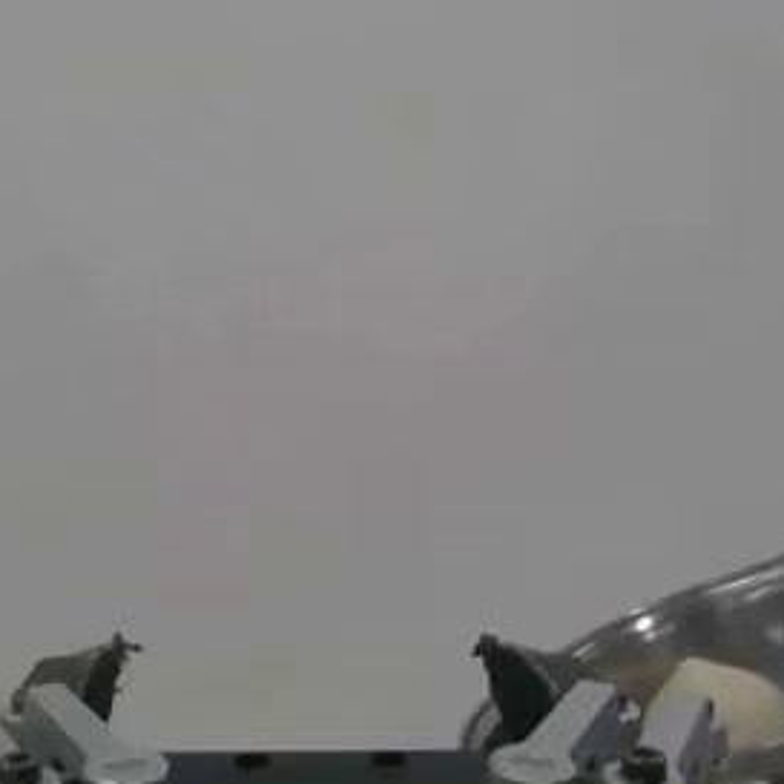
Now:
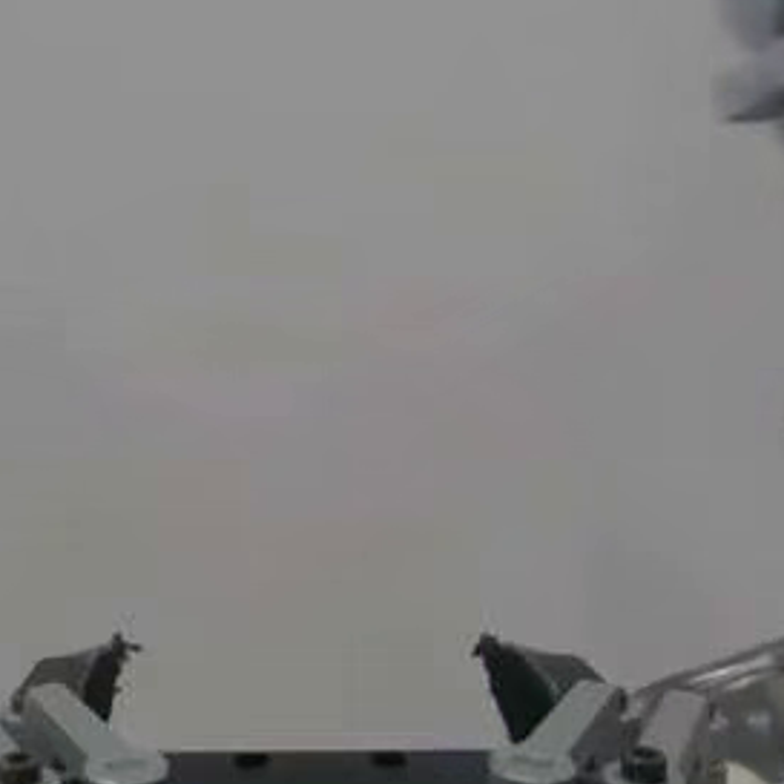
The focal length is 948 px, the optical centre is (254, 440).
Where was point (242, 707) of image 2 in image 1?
[264, 632]
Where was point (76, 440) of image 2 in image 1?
[94, 373]
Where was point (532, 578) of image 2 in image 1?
[548, 502]
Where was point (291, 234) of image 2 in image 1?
[303, 162]
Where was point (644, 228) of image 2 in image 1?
[660, 150]
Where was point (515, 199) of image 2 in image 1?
[529, 123]
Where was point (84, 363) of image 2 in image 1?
[100, 296]
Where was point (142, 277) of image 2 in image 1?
[155, 209]
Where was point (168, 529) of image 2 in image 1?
[187, 459]
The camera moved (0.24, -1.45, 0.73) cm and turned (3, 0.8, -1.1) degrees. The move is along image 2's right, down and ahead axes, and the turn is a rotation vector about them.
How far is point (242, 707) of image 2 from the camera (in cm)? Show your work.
Same point in image 1: (264, 632)
Lens distortion: small
Without the rotation = (264, 632) rotated by (-3, -0.8, 1.1) degrees = (247, 684)
Parallax in y = 684 - 707 = -23 px
Pixels from centre = 684 - 440 = 244 px
Depth = (focal length * move down - pixels from centre * move ahead) / parallax = (948 * (-1.45) - 244 * 0.73) / (-23) = (-1374.6 - 178.12) / (-23) = -1552.72 / (-23) = 67.5 cm
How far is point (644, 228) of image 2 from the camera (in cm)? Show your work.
Same point in image 1: (660, 150)
Lens distortion: small
Without the rotation = (660, 150) rotated by (-3, -0.8, 1.1) degrees = (644, 213)
Parallax in y = 213 - 228 = -15 px
Pixels from centre = 213 - 440 = -227 px
Depth = (focal length * move down - pixels from centre * move ahead) / parallax = (948 * (-1.45) - (-227) * 0.73) / (-15) = (-1374.6 - (-165.71)) / (-15) = -1208.89 / (-15) = 80.6 cm
